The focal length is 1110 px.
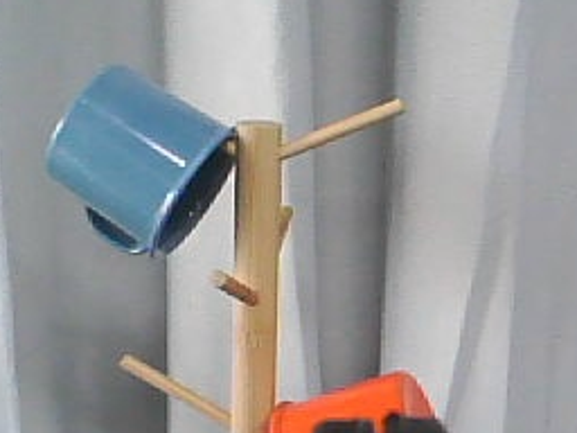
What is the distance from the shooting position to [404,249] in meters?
0.66

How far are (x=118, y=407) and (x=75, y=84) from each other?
0.693 ft

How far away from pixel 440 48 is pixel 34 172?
0.851ft

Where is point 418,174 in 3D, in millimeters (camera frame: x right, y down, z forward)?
(76, -24, 643)

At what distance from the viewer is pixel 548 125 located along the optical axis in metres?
0.61

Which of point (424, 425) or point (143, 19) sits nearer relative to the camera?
point (424, 425)

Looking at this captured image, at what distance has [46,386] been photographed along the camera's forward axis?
0.72 m

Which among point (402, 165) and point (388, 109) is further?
point (402, 165)

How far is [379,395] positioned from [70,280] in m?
0.26

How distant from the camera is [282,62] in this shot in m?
0.64

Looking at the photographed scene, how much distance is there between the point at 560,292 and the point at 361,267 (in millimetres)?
124

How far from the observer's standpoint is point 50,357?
721mm

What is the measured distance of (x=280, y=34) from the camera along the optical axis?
0.64 m

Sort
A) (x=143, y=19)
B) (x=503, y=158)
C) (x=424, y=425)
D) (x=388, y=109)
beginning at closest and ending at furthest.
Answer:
(x=424, y=425), (x=388, y=109), (x=503, y=158), (x=143, y=19)

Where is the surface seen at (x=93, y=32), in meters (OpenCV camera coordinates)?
(-0.117, -0.111, 0.687)

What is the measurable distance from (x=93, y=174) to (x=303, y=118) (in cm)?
16.7

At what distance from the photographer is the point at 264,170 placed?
0.52 metres

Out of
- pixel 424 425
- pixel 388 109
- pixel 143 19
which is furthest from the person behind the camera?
pixel 143 19

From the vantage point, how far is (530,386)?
25.71 inches

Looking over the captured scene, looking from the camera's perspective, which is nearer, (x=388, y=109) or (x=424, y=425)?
(x=424, y=425)

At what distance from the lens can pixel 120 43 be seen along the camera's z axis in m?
0.69

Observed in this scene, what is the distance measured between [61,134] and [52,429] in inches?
10.52

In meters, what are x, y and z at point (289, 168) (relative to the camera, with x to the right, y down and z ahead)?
(0.001, -0.028, 0.643)
